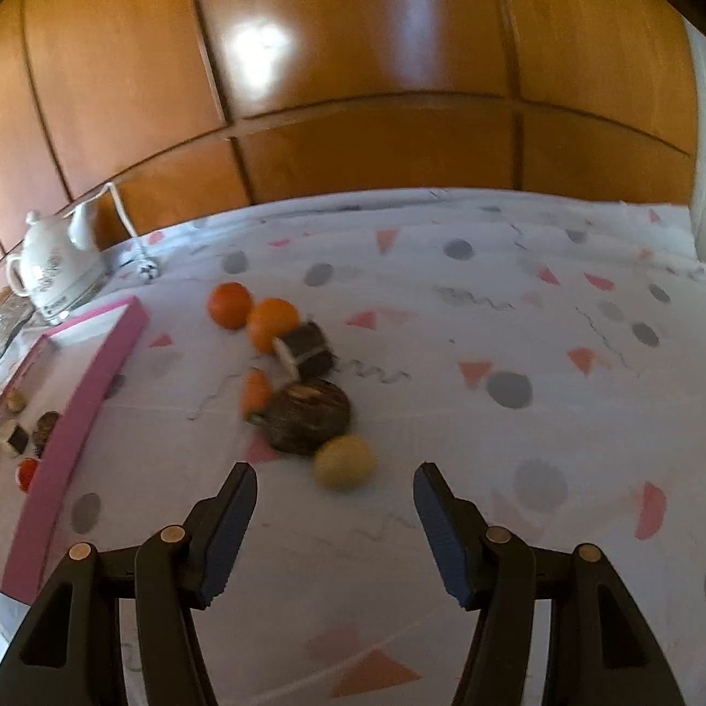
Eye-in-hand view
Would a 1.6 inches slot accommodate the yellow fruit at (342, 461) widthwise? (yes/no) yes
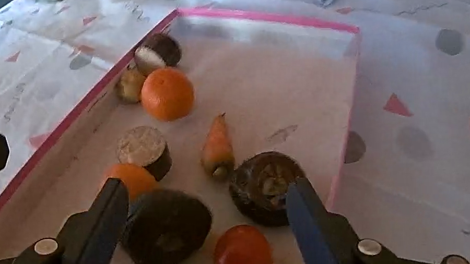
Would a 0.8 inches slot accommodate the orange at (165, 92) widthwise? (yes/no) no
